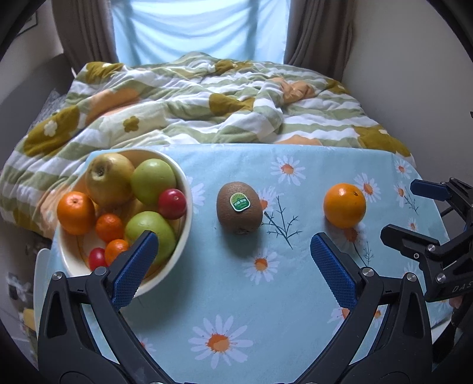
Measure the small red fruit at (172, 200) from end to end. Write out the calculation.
True size ≈ 3.0 cm
Edge pixels: (172, 188), (172, 219)
Size in the image = 219 - 188 = 31 px
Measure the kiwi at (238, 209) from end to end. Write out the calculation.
True size ≈ 5.9 cm
Edge pixels: (231, 182), (245, 233)
Size in the image = √((245 - 231)² + (233 - 182)²) = 53 px
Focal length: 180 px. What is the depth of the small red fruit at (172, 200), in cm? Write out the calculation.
Depth = focal length · true size / size in the image = 180 · 3.0 / 31 = 17.4 cm
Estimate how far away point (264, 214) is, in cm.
21.7
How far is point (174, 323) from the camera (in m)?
0.137
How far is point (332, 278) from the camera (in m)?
0.073
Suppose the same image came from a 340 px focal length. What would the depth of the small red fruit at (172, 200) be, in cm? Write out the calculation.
Depth = focal length · true size / size in the image = 340 · 3.0 / 31 = 32.9 cm
